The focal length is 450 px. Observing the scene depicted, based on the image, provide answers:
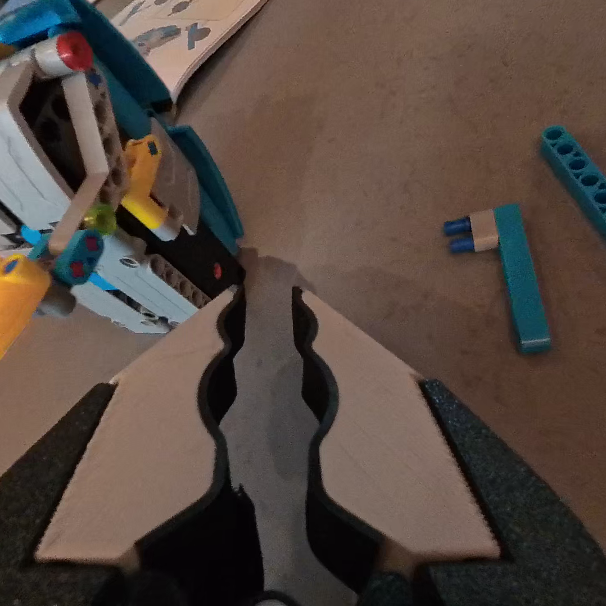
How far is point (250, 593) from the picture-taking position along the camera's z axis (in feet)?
0.46

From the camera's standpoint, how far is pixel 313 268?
19.1 centimetres

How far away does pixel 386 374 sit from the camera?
0.318 feet

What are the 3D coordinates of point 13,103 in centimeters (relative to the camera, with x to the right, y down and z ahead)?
(-6.7, -4.6, 10.4)

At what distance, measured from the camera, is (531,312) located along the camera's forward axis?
0.14 m

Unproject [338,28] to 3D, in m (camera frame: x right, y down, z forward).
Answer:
(0.018, -0.146, 0.257)

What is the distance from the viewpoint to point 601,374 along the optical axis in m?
0.14

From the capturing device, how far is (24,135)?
10.7cm

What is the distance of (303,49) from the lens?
0.26 meters

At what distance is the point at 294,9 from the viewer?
0.28m

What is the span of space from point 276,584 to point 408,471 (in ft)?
0.31
